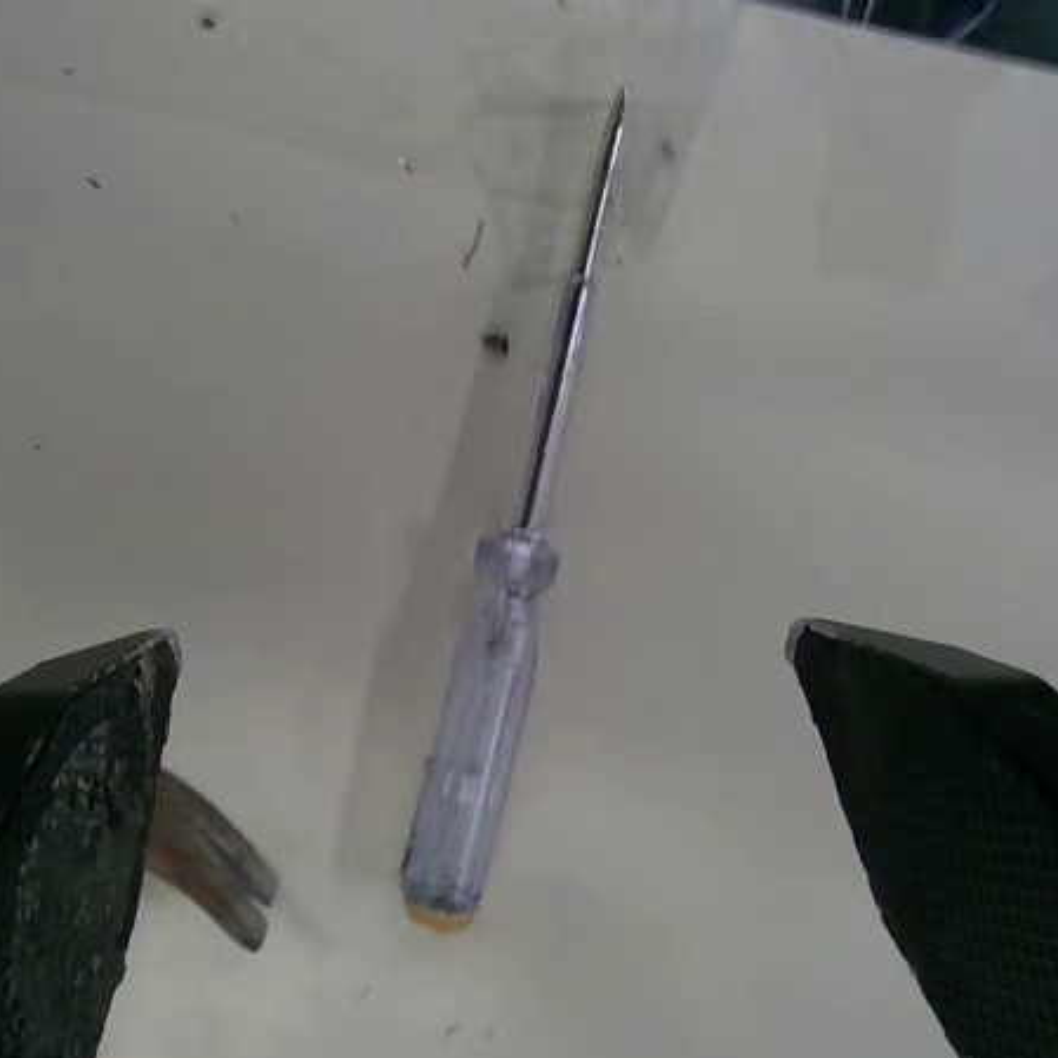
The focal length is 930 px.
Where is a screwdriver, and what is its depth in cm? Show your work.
Location: (517, 564)
Edge pixels: (432, 927), (624, 93)
Size in the image = √((624 − 432)² + (927 − 93)²) = 856 px
Real size ≈ 13.5 cm
Depth = focal length × real size / size in the image = 930 × 13.5 / 856 = 14.7 cm
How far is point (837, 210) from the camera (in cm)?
12.8
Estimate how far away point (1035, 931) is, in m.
0.066
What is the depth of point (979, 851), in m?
0.072
